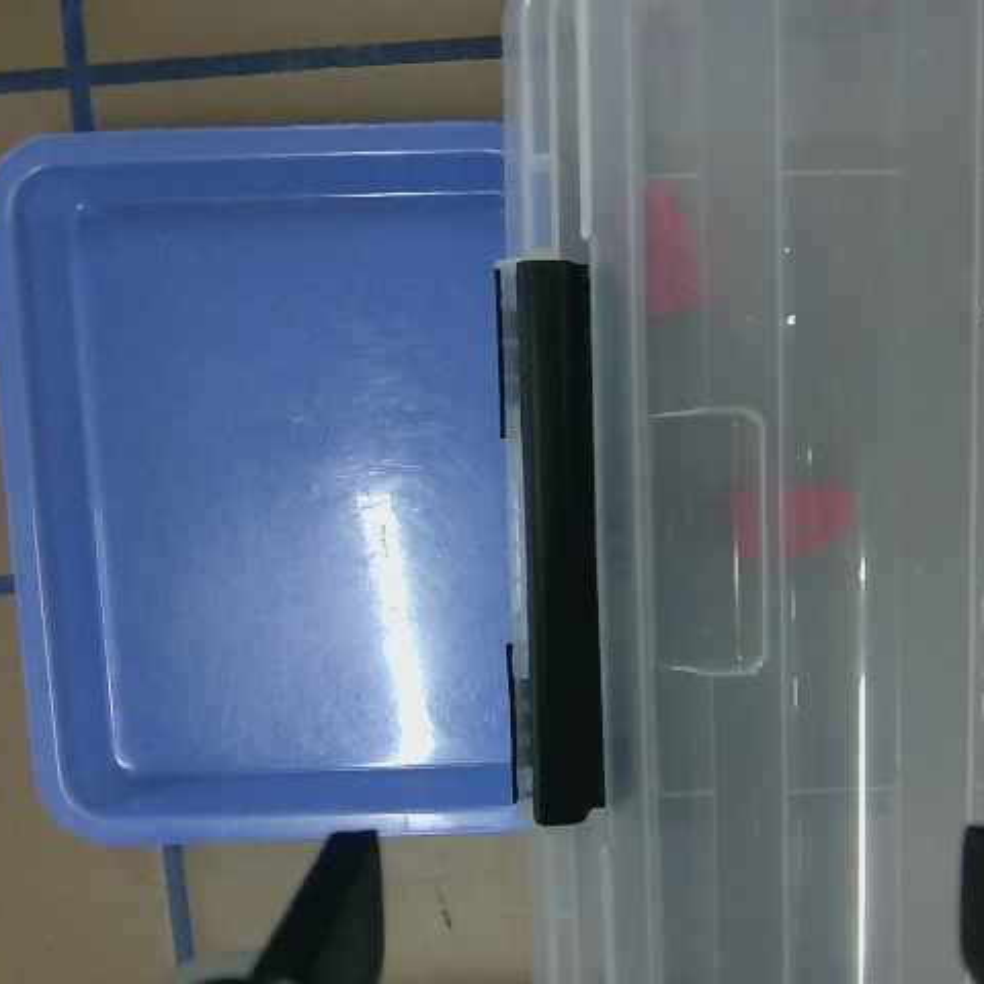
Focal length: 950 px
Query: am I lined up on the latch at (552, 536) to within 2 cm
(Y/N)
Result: N
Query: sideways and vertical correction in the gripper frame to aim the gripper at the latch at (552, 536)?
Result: left 2.8 cm, up 3.1 cm
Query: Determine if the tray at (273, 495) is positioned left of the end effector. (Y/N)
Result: Y
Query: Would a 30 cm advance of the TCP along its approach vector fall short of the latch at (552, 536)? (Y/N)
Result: N
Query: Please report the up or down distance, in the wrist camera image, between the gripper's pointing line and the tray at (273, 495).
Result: up 2.6 cm
